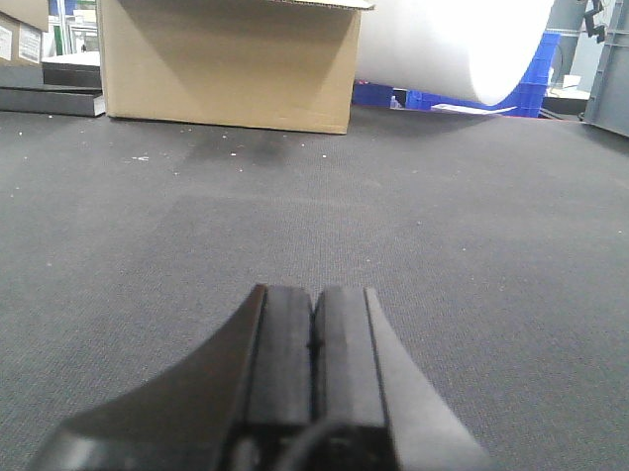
In this image, the depth of the spot at (16,47) is roughly 1.005m.
The camera sees the spot at (352,62) at a depth of 0.889m.
distance from the spot at (344,32) to the spot at (396,408) is roughly 0.883m
Relative to the camera, the spot at (396,408) sits at a depth of 0.075m.
